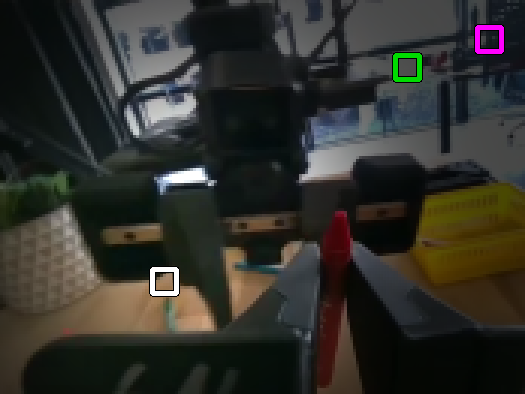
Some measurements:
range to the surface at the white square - 0.50 m
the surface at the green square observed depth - 3.04 m
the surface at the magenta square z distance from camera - 1.75 m
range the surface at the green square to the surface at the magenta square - 1.32 m
